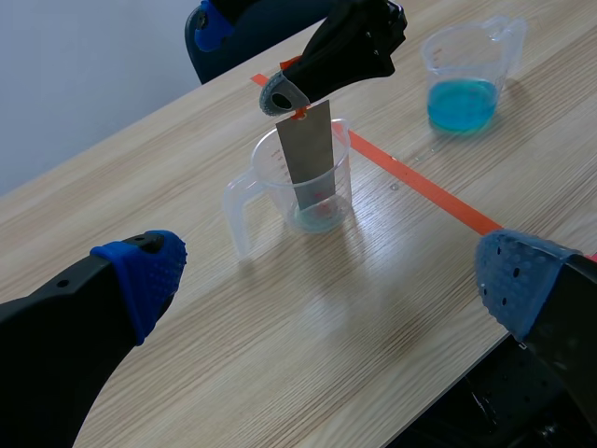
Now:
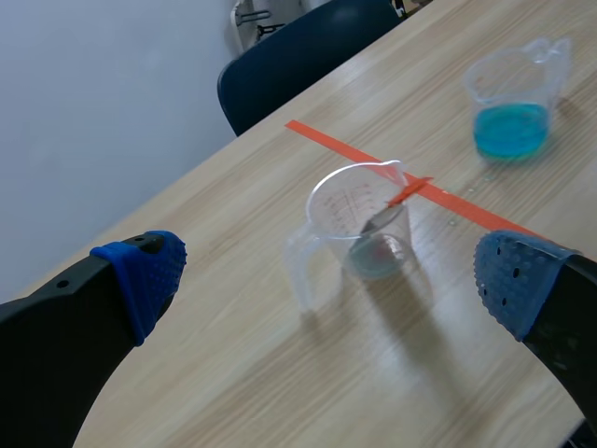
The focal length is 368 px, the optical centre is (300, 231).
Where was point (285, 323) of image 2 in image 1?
[223, 268]
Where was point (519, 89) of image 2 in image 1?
[475, 65]
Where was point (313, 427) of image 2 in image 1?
[236, 363]
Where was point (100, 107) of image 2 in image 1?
[58, 37]
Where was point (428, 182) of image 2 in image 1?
[378, 147]
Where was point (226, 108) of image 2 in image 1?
[192, 54]
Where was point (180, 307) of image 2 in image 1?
hidden
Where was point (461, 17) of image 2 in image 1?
out of view
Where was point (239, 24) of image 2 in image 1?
out of view
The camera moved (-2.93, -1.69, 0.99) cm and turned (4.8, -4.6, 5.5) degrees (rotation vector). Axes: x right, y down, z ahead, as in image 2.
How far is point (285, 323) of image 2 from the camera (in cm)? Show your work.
Match in image 1: (223, 268)
Lens distortion: small
Corrected for the turn = (223, 268) rotated by (-4.8, 4.6, -5.5) degrees = (258, 305)
Disparity in x = 258 - 285 = -27 px
Pixels from centre = 258 - 300 = -42 px
Depth = (focal length * move right - pixels from centre * move ahead) / disparity = (368 * (-2.93) - (-42) * 0.99) / (-27) = (-1078.24 - (-41.58)) / (-27) = -1036.66 / (-27) = 38.4 cm
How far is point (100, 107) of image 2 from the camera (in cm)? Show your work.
Match in image 1: (58, 37)
Lens distortion: small
Corrected for the turn = (58, 37) rotated by (-4.8, 4.6, -5.5) degrees = (92, 103)
Disparity in x = 92 - 100 = -8 px, too small to triangulate
Depth ~ 96.2 cm
